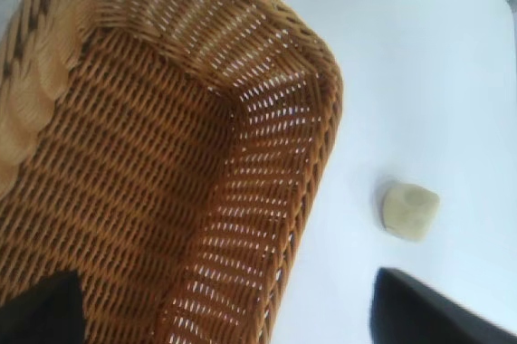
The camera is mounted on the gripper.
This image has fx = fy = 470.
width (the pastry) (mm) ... 54
